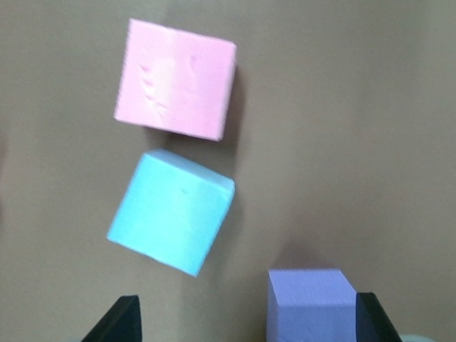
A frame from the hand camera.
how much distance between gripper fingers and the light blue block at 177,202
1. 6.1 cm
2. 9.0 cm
2. 9.0 cm
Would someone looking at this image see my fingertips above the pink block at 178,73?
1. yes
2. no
2. no
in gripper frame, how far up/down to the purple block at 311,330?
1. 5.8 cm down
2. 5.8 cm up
1. 5.8 cm down
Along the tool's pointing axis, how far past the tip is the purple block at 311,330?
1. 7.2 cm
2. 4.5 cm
1. 7.2 cm
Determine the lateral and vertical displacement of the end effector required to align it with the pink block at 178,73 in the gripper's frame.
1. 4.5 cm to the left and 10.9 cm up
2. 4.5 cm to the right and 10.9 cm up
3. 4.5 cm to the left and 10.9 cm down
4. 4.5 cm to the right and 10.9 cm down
1. 4.5 cm to the left and 10.9 cm up
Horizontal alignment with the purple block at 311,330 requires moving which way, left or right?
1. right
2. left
1. right
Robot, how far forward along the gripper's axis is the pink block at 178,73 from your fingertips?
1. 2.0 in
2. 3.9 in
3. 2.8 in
3. 2.8 in
